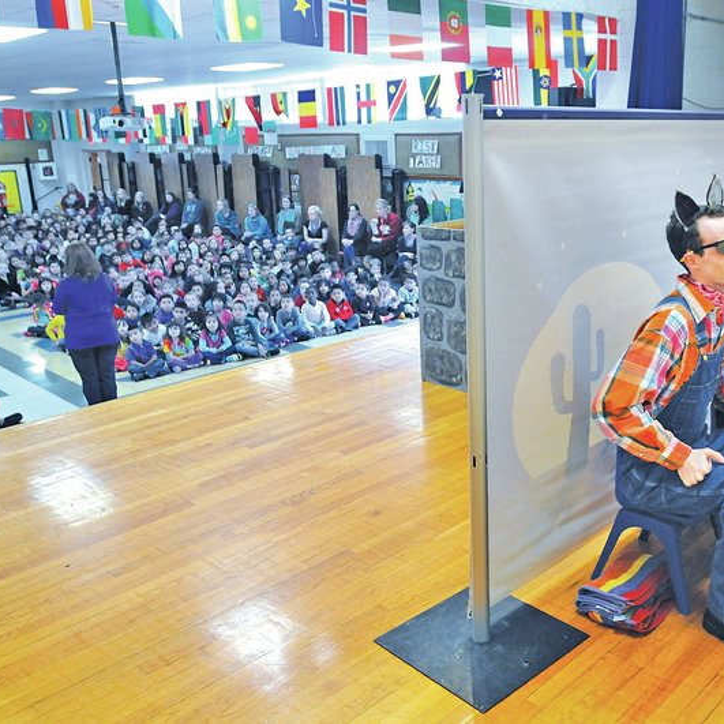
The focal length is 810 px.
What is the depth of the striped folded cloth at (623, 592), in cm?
235.7
